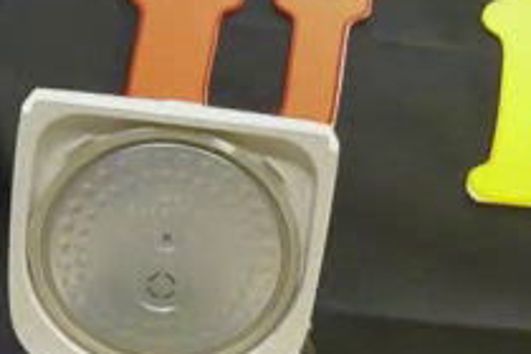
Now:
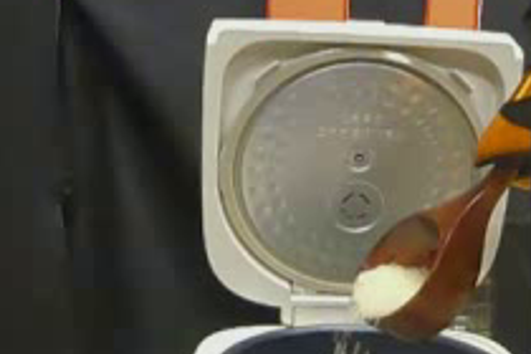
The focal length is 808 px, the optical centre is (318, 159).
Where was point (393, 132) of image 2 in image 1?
[202, 216]
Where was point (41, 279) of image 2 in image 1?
out of view
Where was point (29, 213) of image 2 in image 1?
out of view
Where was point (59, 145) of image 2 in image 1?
out of view
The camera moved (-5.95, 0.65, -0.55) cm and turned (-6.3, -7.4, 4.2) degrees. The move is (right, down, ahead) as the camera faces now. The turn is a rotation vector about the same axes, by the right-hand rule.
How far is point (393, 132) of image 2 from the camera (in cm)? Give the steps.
In image 1: (202, 216)
Lens distortion: too large to triangulate
Depth ~ 55.9 cm
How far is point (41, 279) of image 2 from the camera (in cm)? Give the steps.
In image 1: out of view, so can't triangulate
Depth ~ 97.6 cm
